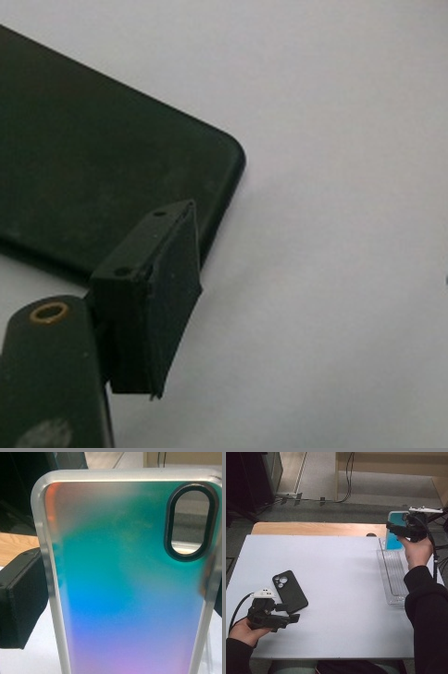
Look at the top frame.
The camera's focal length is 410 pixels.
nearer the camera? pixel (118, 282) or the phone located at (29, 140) pixel (118, 282)
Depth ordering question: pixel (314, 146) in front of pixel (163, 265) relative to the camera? no
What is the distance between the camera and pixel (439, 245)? about 7.2 in
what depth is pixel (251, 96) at about 7.6 in
